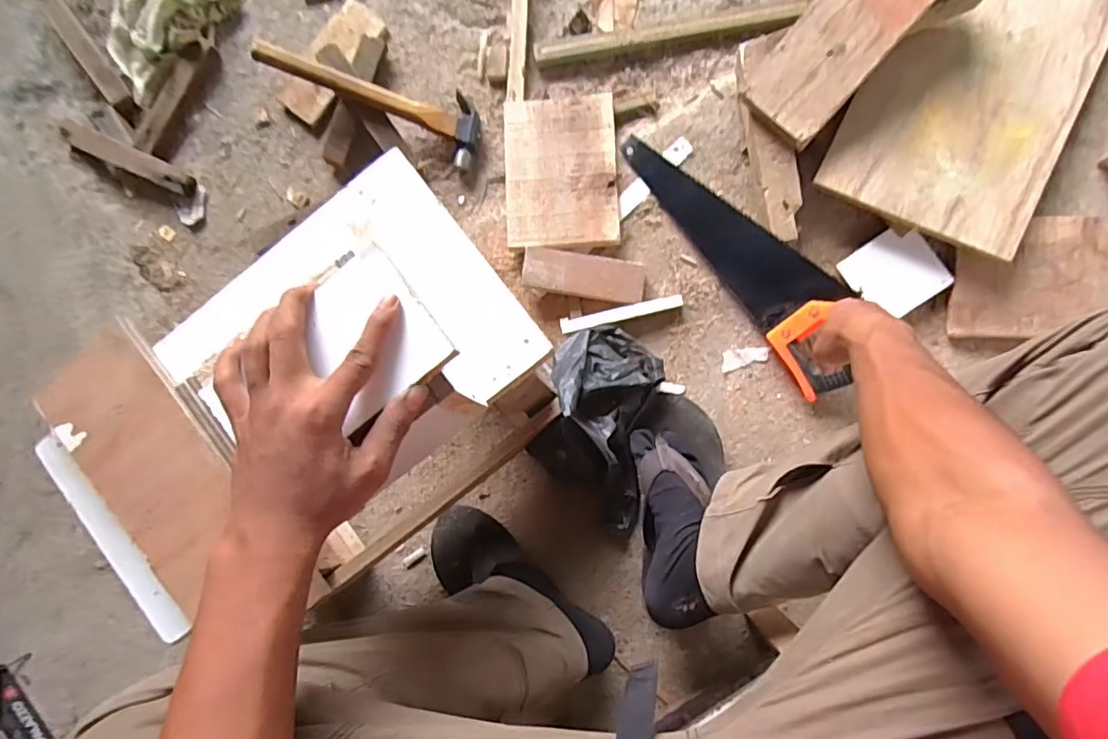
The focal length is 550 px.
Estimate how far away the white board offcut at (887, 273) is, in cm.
67.2
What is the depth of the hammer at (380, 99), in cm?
70.7
